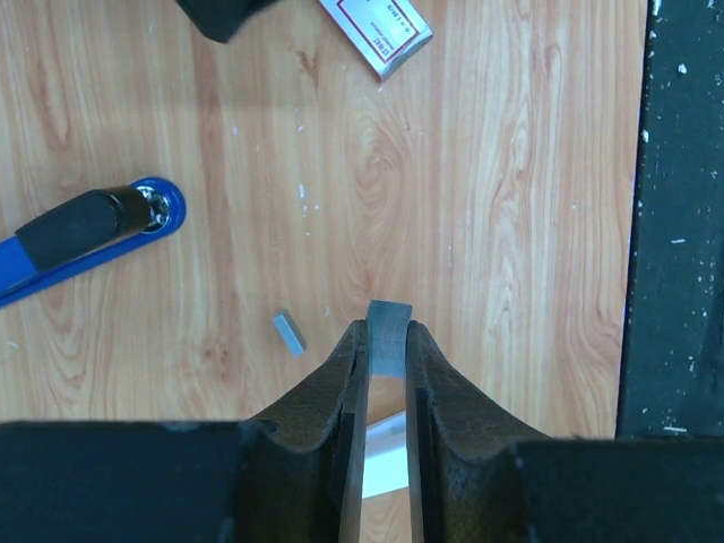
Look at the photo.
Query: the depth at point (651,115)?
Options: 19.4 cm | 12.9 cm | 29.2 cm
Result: 29.2 cm
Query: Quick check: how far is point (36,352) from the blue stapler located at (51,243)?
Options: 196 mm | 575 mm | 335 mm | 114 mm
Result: 114 mm
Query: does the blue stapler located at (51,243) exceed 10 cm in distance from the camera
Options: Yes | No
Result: Yes
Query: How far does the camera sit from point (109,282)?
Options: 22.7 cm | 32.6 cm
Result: 32.6 cm
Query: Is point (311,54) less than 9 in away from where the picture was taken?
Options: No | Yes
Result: No
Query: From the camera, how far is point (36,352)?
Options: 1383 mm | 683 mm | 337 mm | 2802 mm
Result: 337 mm
